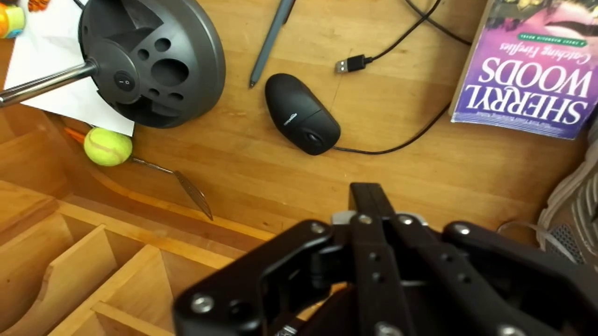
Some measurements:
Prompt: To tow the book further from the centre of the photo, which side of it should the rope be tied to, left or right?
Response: Right.

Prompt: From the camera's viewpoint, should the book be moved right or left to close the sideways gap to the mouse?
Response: Left.

